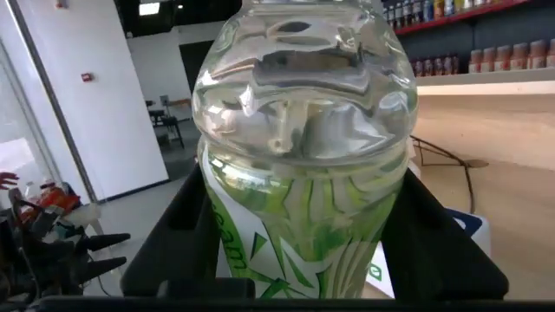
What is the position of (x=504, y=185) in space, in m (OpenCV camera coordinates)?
(0.396, 0.051, 0.481)

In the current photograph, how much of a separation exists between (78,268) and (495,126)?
85.5 cm

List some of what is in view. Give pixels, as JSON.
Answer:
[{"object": "bottle", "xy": [303, 130]}]

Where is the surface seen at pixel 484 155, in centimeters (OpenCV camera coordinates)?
(44.9, -0.1, 59.9)

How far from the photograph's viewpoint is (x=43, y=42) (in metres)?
2.69

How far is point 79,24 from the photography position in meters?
2.79

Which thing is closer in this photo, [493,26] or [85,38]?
[493,26]

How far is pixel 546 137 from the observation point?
491 mm

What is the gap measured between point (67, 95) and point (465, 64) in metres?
3.50

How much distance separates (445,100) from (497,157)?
0.16m

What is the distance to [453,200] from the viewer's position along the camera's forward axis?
0.47 m

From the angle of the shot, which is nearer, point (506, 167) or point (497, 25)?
point (506, 167)

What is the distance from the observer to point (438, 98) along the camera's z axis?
0.66 m

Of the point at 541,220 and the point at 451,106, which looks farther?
the point at 451,106

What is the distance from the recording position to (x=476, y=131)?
602 mm

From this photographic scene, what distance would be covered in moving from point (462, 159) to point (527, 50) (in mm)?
1430

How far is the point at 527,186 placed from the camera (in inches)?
18.22

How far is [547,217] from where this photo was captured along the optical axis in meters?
0.39
